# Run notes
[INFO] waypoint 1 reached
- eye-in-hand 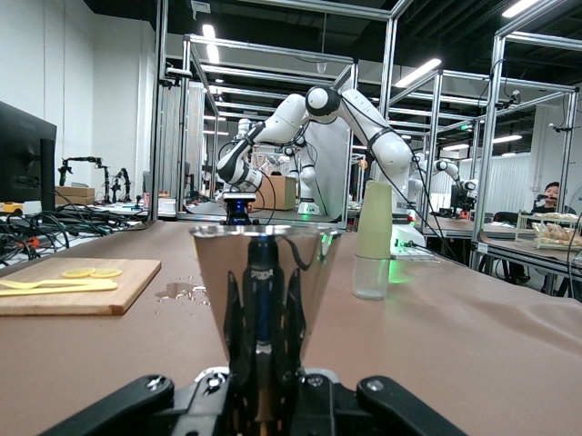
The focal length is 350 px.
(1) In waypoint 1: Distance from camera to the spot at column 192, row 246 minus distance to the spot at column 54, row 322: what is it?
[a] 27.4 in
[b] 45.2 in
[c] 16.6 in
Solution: [a] 27.4 in
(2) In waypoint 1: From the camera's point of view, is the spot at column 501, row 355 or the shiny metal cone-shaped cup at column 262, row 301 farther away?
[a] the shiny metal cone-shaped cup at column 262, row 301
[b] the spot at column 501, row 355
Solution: [b] the spot at column 501, row 355
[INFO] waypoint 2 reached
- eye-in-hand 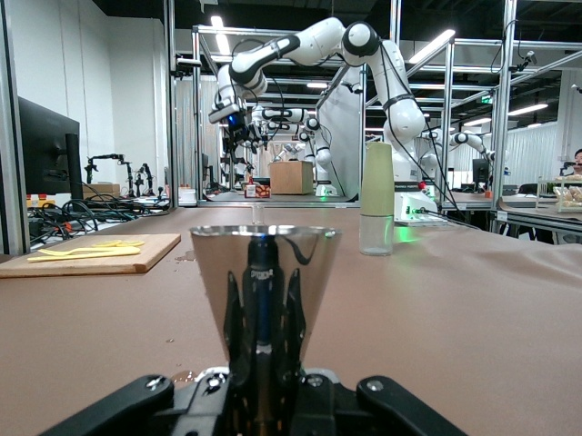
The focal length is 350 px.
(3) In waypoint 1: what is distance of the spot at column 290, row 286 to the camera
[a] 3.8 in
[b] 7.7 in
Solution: [a] 3.8 in
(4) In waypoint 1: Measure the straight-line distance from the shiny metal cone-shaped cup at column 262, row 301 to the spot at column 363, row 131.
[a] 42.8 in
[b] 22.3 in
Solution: [a] 42.8 in
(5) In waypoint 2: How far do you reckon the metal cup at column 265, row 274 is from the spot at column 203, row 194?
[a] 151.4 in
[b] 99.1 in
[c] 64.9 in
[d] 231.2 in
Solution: [b] 99.1 in
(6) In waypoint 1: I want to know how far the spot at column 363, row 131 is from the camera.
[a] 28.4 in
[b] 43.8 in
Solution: [b] 43.8 in
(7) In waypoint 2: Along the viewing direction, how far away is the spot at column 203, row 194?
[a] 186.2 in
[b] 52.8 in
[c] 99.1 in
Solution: [c] 99.1 in
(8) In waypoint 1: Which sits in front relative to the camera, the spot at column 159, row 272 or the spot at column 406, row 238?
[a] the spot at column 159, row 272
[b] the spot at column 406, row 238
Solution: [a] the spot at column 159, row 272
